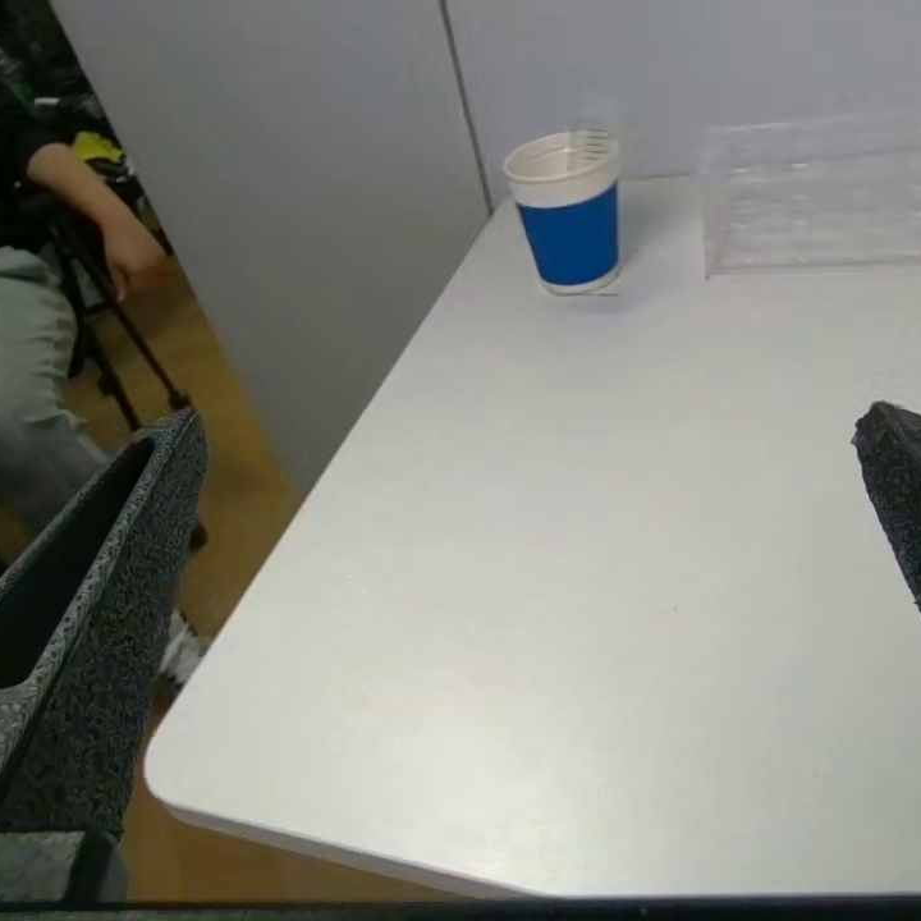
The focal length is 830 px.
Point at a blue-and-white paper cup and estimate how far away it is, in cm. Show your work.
Pixel: (572, 155)
Endpoints: (552, 134), (602, 286)
Apparent span = sqrt((602 - 552)**2 + (286 - 134)**2) = 160 px
Physical span ~ 11.6 cm
Distance from the camera = focal length * physical span / apparent span = 830 * 11.6 / 160 = 60.2 cm
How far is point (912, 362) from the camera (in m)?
0.462
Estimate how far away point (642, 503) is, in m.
0.420
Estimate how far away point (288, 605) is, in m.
0.419
